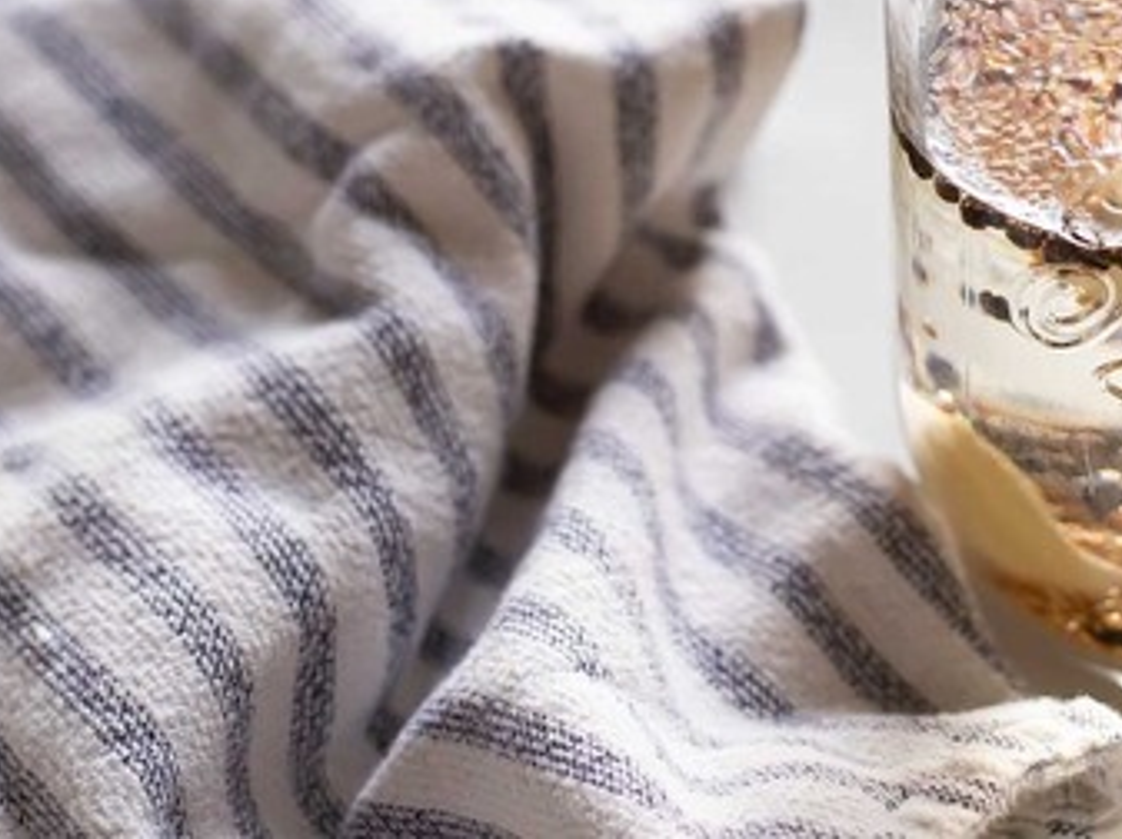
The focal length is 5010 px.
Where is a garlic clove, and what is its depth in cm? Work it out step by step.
Location: (1000, 511)
Opposite edges: (910, 424), (1113, 594)
Size in the image = √((1113 - 910)² + (594 - 424)²) = 265 px
True size ≈ 3.3 cm
Distance = focal length × true size / size in the image = 5010 × 3.3 / 265 = 62.4 cm
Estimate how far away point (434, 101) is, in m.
0.644
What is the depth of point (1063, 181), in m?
0.584
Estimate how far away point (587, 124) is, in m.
0.652
